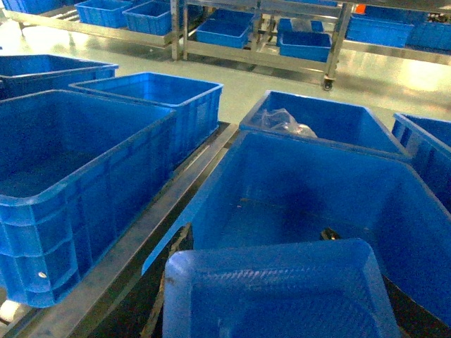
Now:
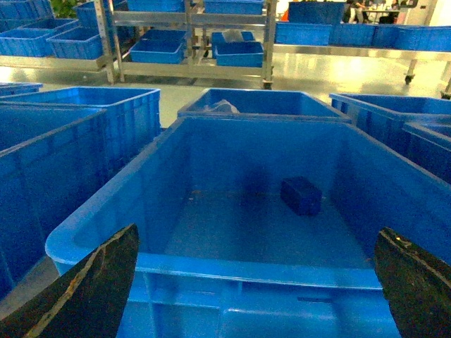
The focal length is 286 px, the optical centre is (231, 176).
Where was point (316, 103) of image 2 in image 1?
[377, 126]
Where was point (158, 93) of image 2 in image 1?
[220, 89]
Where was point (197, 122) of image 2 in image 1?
[257, 138]
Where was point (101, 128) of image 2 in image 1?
[170, 128]
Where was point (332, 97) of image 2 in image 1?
[397, 118]
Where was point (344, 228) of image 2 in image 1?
[381, 267]
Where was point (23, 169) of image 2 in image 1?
[109, 171]
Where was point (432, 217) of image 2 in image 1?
out of view
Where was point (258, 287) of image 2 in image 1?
out of view
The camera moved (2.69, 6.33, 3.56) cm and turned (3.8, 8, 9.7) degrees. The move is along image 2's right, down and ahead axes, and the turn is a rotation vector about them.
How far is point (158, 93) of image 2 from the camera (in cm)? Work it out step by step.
Same point in image 1: (220, 89)
Lens distortion: small
With the camera's turn undone = (220, 89) rotated by (-3.8, -8, -9.7) degrees = (167, 114)
Parallax in y = 114 - 93 = 21 px
Pixels from centre = 114 - 176 = -62 px
Depth = (focal length · move down - pixels from centre · move ahead) / parallax = (286 · 6.33 - (-62) · 3.56) / 21 = (1810.38 - (-220.72)) / 21 = 2031.1 / 21 = 96.7 cm
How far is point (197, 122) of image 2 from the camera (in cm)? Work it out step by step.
Same point in image 1: (257, 138)
Lens distortion: small
With the camera's turn undone = (257, 138) rotated by (-3.8, -8, -9.7) degrees = (212, 157)
Parallax in y = 157 - 122 = 35 px
Pixels from centre = 157 - 176 = -19 px
Depth = (focal length · move down - pixels from centre · move ahead) / parallax = (286 · 6.33 - (-19) · 3.56) / 35 = (1810.38 - (-67.64)) / 35 = 1878.02 / 35 = 53.7 cm
